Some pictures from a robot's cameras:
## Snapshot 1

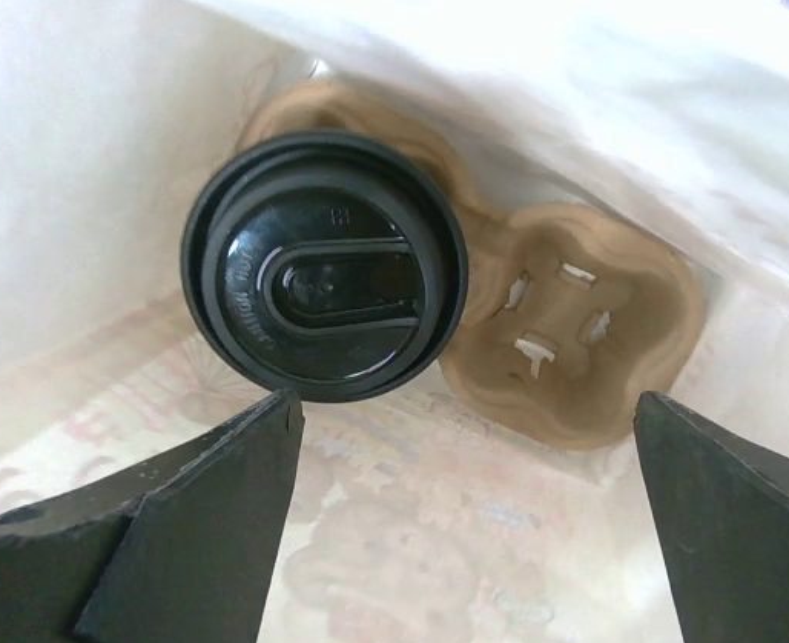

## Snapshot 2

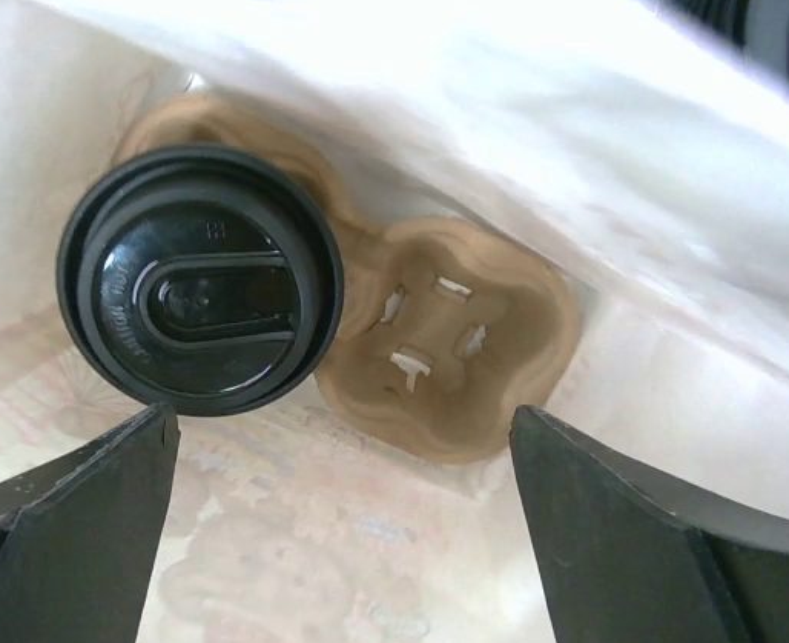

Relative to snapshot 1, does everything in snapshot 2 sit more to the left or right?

Left.

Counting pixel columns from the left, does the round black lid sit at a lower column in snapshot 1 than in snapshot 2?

No.

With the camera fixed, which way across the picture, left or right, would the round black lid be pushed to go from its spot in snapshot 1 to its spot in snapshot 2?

Left.

